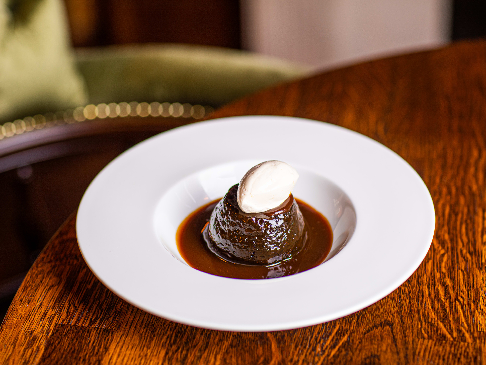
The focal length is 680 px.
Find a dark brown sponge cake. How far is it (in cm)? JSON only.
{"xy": [254, 231], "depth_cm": 49.4}
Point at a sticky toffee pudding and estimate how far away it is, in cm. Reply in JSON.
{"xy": [254, 239], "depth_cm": 49.4}
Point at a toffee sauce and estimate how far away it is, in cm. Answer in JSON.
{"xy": [252, 271], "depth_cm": 49.0}
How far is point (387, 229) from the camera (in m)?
0.483
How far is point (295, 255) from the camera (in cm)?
50.6
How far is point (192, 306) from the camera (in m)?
0.428
